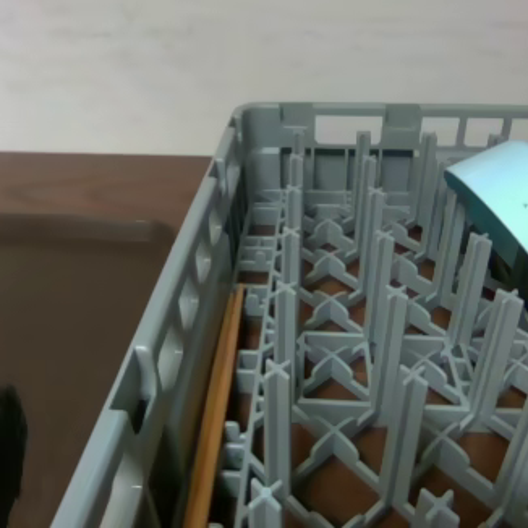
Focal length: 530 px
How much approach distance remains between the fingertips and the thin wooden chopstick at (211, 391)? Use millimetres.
153 mm.
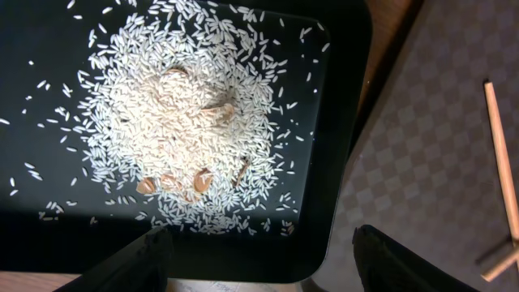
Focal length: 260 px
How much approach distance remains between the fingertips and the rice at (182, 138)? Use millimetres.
94 mm.
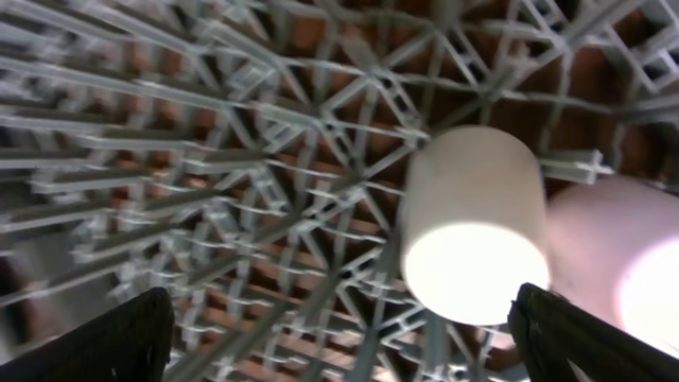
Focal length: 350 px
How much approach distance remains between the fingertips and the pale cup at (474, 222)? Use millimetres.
54 mm.
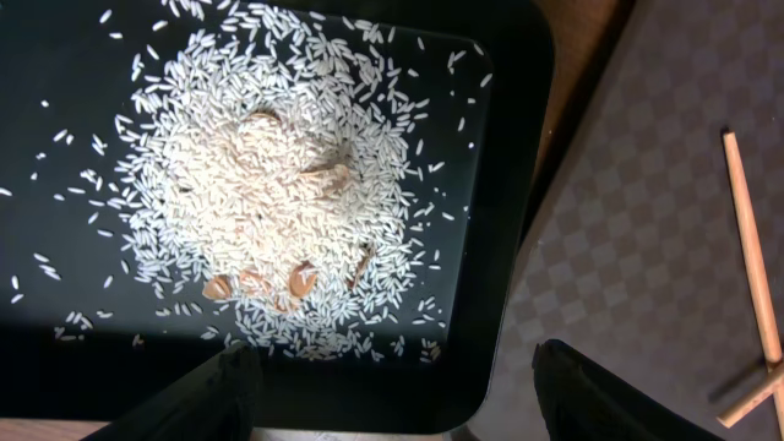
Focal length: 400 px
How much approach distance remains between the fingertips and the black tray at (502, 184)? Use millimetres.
93 mm.
